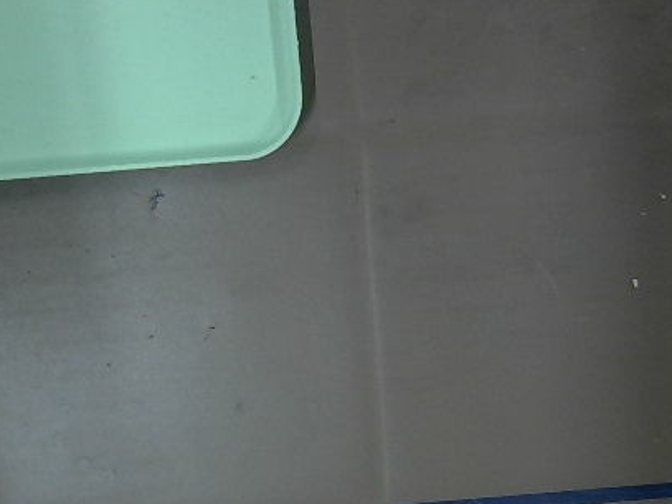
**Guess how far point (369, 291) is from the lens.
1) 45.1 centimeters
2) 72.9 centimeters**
1

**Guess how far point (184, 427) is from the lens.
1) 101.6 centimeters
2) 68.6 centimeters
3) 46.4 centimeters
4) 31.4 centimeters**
3

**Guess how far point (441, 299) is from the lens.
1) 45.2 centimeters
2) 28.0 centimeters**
1

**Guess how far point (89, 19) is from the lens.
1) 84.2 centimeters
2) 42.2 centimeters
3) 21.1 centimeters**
2

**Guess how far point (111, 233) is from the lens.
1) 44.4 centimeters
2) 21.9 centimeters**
1

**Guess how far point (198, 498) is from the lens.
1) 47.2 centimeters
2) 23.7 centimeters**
1

